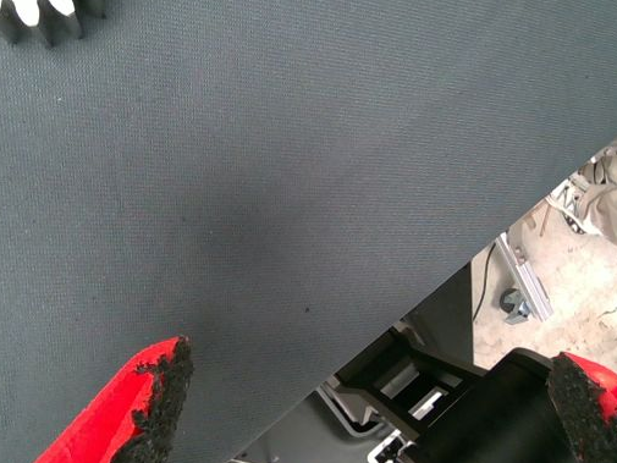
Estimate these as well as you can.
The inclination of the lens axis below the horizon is 68 degrees.
